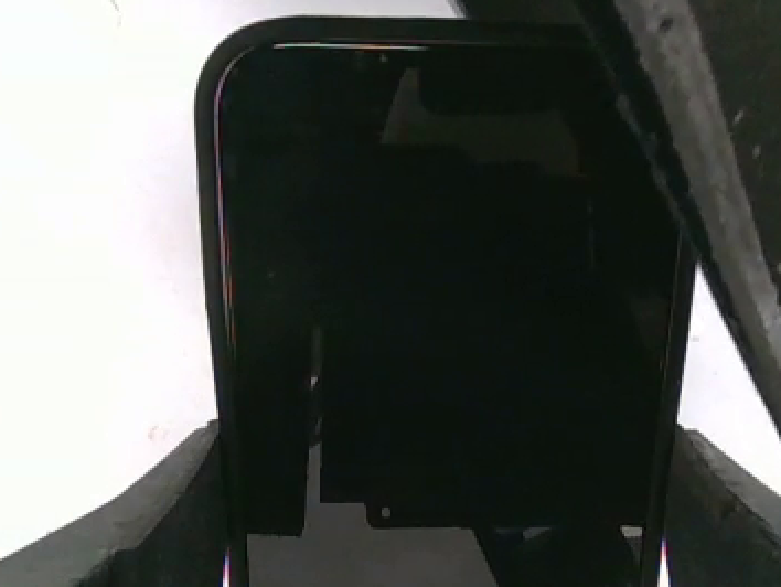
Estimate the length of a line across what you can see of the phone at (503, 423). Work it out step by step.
True size ≈ 7.2 cm
Opposite edges: (223, 437), (673, 415)
Apparent size = √((673 - 223)² + (437 - 415)²) = 451 px
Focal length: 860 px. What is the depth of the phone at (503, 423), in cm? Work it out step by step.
Distance = focal length × true size / apparent size = 860 × 7.2 / 451 = 13.7 cm
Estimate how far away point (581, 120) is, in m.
0.13
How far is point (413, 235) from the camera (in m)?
0.13
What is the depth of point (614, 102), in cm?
12.5
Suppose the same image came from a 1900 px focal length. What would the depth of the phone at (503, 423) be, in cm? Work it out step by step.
Distance = focal length × true size / apparent size = 1900 × 7.2 / 451 = 30.3 cm
